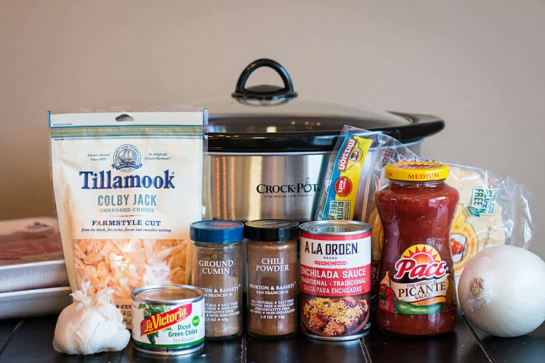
Side to side, the width of the plastic packaging seen at [127, 193] is about 0.14 metres.
The physical width of the enchilada sauce can seen at [335, 279] comes out to 0.06 metres.
Taking its longest dimension, the enchilada sauce can seen at [335, 279] measures about 0.11 metres.
Taking its longest dimension, the plastic packaging seen at [127, 193] measures about 0.20 metres.
